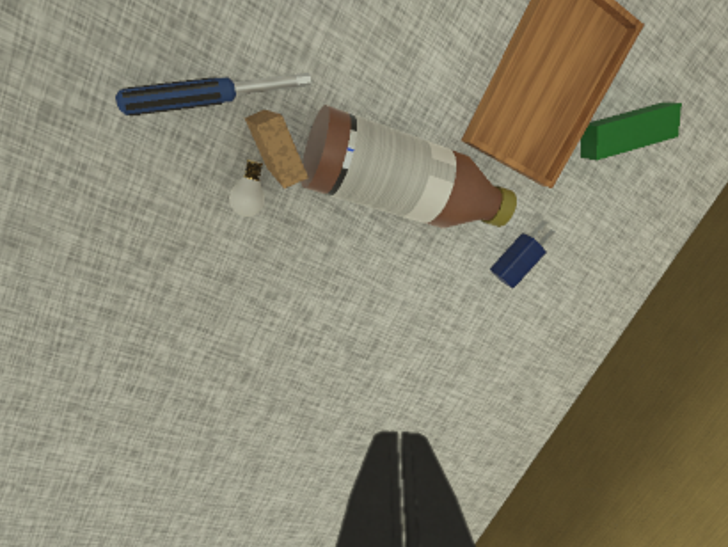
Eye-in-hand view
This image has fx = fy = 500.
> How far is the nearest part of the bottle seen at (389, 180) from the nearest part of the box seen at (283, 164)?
1.1 centimeters
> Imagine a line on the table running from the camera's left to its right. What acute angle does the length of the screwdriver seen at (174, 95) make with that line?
6 degrees
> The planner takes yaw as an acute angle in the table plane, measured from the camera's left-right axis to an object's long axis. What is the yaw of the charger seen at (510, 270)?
47 degrees
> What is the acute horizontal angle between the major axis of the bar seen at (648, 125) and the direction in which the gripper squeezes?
14 degrees
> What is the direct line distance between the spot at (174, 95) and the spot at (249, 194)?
7.6 centimeters
